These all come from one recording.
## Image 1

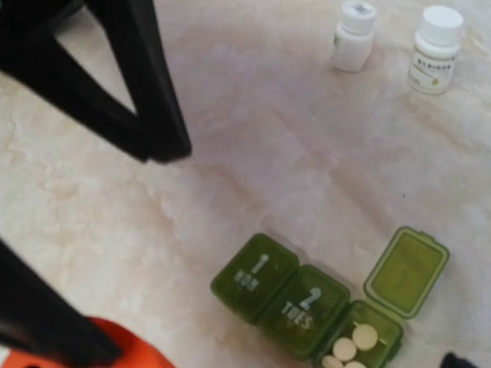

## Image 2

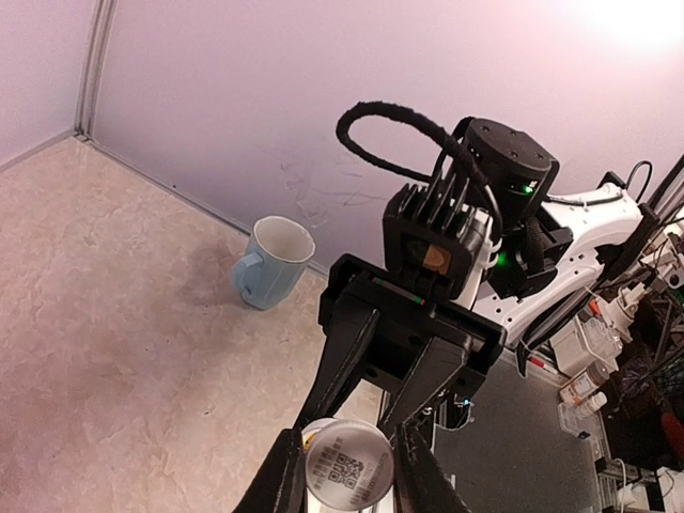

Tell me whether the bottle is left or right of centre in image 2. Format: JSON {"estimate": "right"}
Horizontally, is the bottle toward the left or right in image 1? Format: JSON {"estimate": "right"}
